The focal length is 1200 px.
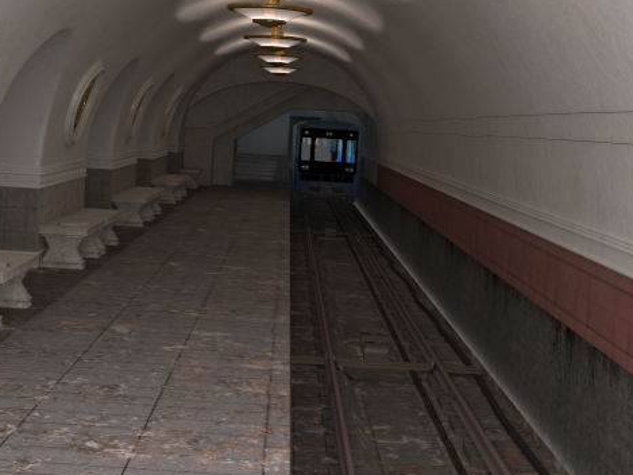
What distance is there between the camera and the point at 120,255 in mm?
16436

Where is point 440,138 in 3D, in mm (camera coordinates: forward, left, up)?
(19594, -2028, 1625)

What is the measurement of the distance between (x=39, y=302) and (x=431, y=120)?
31.1 feet

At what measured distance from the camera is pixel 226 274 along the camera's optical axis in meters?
15.2

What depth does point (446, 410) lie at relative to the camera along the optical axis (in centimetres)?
1305

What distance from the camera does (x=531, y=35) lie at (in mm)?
10307

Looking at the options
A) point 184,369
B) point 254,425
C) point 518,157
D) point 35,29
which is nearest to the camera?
point 254,425

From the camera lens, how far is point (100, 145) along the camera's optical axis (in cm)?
2049

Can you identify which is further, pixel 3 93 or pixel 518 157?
pixel 518 157

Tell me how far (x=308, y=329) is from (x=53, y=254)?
4.34m

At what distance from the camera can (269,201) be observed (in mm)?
29355

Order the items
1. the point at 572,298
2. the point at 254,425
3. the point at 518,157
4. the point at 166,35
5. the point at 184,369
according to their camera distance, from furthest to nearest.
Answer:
the point at 166,35
the point at 518,157
the point at 572,298
the point at 184,369
the point at 254,425

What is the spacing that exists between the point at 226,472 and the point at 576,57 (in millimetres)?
4448

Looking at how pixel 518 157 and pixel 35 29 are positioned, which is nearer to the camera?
pixel 35 29

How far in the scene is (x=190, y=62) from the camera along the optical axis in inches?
1023

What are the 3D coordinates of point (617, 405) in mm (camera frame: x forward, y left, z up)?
(9541, -2329, -1291)

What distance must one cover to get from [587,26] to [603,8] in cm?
61

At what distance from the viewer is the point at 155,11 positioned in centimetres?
1650

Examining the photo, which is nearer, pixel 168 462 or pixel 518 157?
pixel 168 462

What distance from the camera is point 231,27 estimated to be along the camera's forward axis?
23.8 meters

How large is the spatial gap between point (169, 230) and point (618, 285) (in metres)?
12.3

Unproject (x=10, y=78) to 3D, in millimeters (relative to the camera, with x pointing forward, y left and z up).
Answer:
(11810, 3072, 1583)

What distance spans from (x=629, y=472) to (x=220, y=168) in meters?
27.1
